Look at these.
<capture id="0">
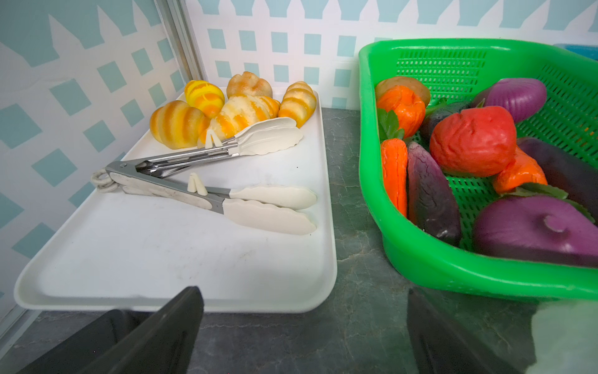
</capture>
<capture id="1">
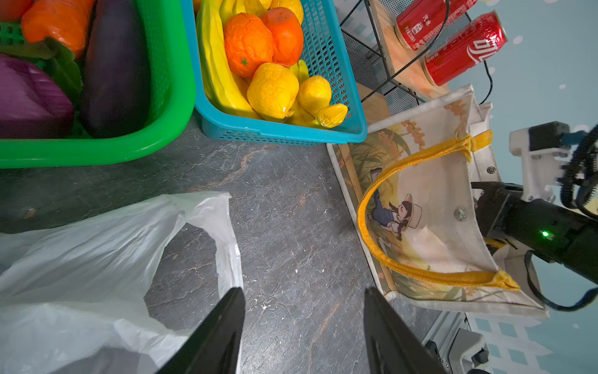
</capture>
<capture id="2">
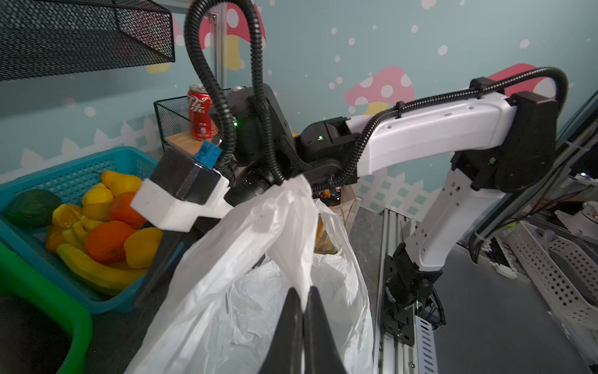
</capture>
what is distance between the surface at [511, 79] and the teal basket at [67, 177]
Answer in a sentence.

The distance from the surface at [511, 79] to the teal basket at [67, 177] is 789 mm.

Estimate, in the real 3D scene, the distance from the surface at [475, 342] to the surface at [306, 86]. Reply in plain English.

Straight-line distance, the surface at [475, 342] to the surface at [306, 86]: 760 mm.

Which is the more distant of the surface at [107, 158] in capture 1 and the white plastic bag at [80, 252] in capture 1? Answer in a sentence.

Between the surface at [107, 158] in capture 1 and the white plastic bag at [80, 252] in capture 1, the greater distance from the camera belongs to the white plastic bag at [80, 252] in capture 1.

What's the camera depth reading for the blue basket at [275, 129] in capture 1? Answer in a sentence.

The distance from the camera to the blue basket at [275, 129] in capture 1 is 228 mm.

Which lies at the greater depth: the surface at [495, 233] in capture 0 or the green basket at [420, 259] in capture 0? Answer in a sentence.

Of the surface at [495, 233] in capture 0 and the green basket at [420, 259] in capture 0, the one farther from the camera is the surface at [495, 233] in capture 0.

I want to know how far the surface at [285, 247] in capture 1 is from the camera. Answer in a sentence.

Along the camera's viewing axis, the surface at [285, 247] in capture 1 is 315 mm out.

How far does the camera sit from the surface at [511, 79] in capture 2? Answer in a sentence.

The surface at [511, 79] in capture 2 appears at a camera distance of 235 mm.

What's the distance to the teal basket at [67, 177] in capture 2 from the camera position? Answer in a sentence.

The picture puts the teal basket at [67, 177] in capture 2 at a depth of 457 mm.

